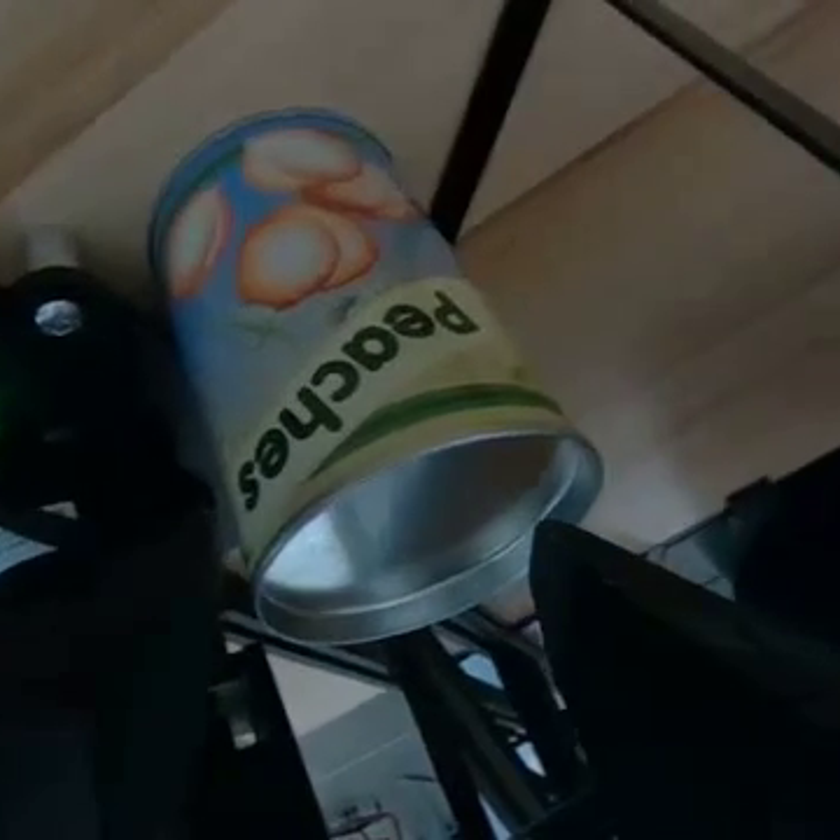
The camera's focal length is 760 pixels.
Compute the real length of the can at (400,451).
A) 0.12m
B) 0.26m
A

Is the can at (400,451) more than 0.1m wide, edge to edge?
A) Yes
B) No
B

